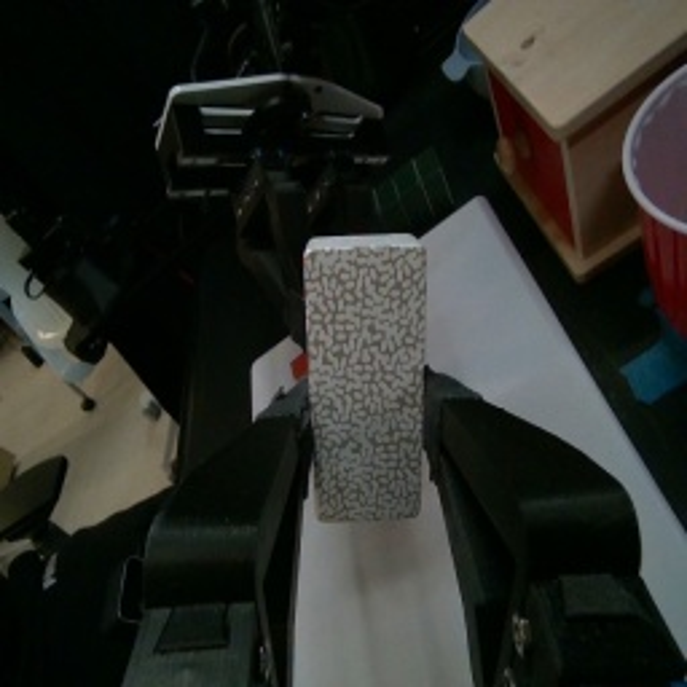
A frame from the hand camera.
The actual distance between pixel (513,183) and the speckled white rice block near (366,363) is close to 28.7 centimeters.
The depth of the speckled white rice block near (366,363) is 12.6 centimeters.
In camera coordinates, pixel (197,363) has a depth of 53.4 centimeters.
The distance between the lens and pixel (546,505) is 7.4 centimeters.
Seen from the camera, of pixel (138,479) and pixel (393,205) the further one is pixel (138,479).
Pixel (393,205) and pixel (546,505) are 33.8 centimeters apart.
